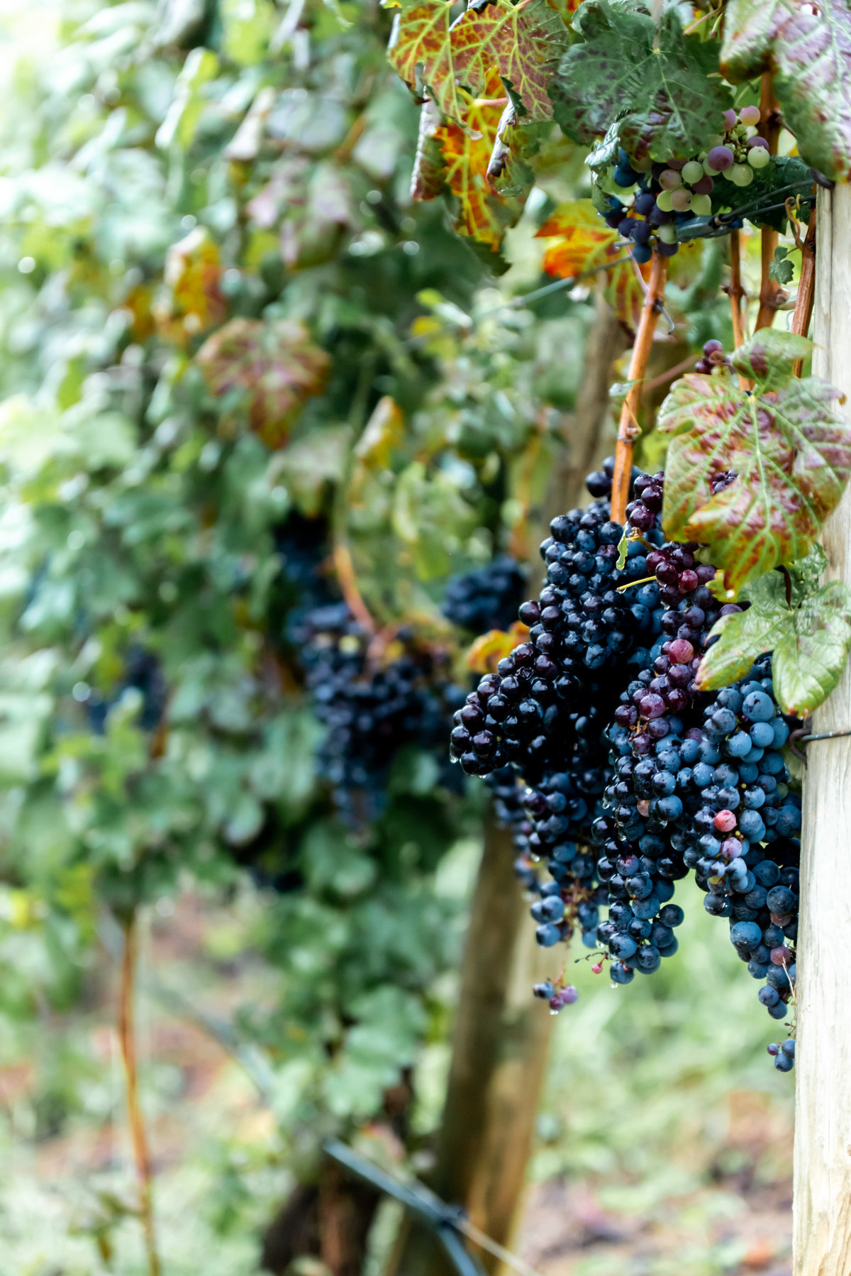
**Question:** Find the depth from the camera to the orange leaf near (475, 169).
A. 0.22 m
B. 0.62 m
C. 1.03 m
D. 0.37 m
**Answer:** B

